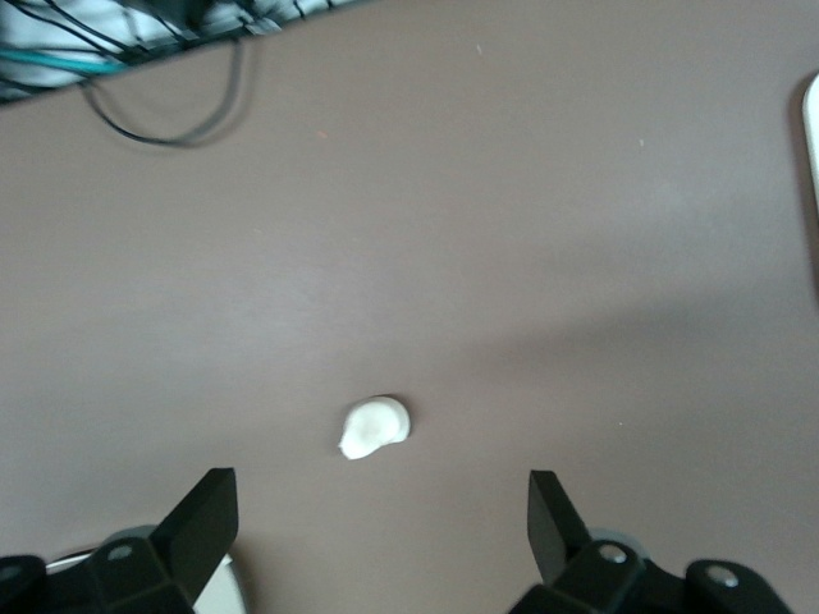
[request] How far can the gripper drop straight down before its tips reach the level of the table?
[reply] 11.1 inches.
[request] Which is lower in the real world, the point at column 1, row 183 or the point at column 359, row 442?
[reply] The point at column 1, row 183.
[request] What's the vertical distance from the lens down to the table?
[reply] 17.4 inches.
